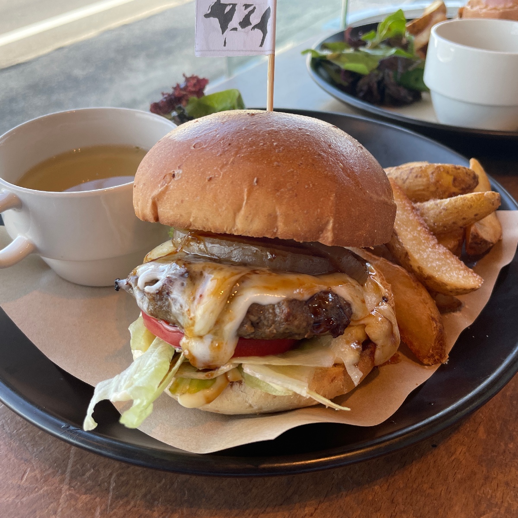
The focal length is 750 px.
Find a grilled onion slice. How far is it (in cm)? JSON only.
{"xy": [264, 253], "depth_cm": 30.1}
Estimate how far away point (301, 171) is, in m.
0.284
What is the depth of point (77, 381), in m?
0.313
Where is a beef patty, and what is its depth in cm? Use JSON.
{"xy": [264, 316], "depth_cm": 28.6}
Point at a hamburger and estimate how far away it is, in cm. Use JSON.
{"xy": [257, 267], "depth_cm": 29.8}
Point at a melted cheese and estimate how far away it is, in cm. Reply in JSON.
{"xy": [245, 287], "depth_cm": 28.7}
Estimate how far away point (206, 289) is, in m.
0.285
